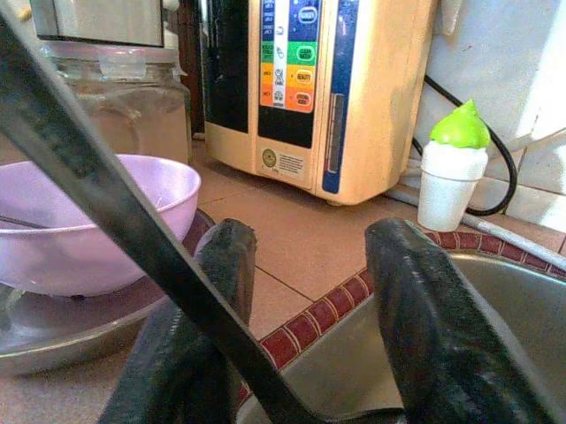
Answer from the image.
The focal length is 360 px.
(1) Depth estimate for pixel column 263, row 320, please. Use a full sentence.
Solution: Relative to the camera, pixel column 263, row 320 sits at a depth of 21.4 centimeters.
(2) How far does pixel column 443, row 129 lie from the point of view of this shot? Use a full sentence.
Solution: The camera sees pixel column 443, row 129 at a depth of 30.2 centimeters.
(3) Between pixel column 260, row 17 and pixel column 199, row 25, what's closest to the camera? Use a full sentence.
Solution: Between pixel column 260, row 17 and pixel column 199, row 25, the lens is nearest to pixel column 260, row 17.
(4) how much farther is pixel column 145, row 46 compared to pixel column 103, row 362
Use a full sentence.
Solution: Measured from the camera, pixel column 145, row 46 sits behind pixel column 103, row 362 by 16.4 centimeters.
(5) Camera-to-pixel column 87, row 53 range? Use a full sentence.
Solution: Seen from the camera, pixel column 87, row 53 lies at a depth of 30.9 centimeters.
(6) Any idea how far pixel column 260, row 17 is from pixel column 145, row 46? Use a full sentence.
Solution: Going straight from pixel column 260, row 17 to pixel column 145, row 46 covers 11.5 centimeters.
